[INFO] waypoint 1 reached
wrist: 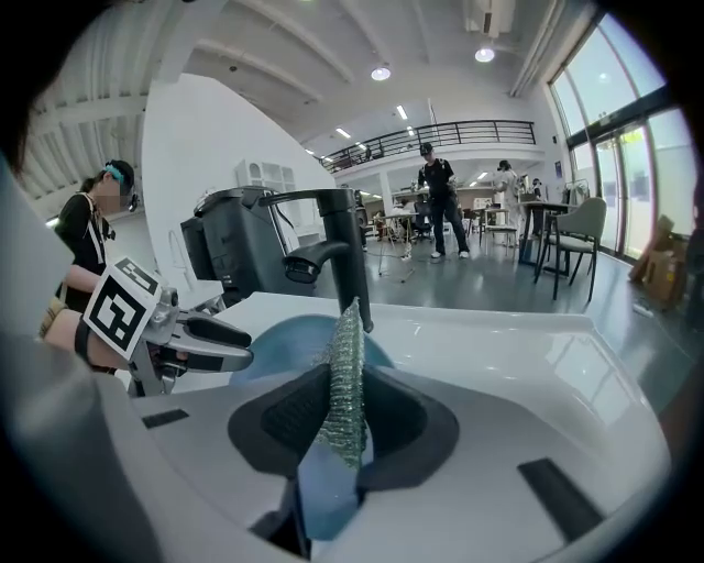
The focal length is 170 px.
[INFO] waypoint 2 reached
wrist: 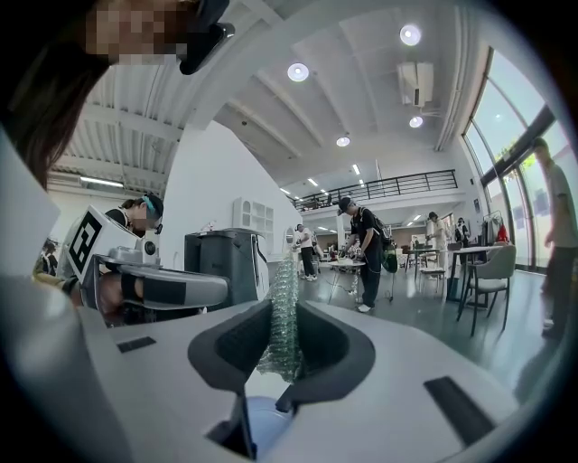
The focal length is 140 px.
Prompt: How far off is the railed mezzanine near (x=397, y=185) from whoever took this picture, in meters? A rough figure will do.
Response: 3.9m

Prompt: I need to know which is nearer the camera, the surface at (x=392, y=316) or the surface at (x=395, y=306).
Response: The surface at (x=392, y=316)

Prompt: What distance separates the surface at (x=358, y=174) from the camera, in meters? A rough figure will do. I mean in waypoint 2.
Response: 5.8m

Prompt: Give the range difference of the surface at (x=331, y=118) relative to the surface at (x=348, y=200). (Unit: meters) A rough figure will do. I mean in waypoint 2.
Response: 2.3m

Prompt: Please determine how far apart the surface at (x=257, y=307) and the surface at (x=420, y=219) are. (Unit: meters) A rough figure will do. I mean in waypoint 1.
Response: 3.8m

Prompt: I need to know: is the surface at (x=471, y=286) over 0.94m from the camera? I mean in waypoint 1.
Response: Yes

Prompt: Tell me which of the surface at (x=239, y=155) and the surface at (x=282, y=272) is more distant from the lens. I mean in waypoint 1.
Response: The surface at (x=239, y=155)

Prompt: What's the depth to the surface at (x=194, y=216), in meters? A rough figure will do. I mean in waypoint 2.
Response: 1.8m

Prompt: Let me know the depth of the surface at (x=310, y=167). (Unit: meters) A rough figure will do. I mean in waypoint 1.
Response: 3.0m

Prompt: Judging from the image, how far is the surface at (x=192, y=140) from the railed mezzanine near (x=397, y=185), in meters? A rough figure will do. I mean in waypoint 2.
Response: 5.8m

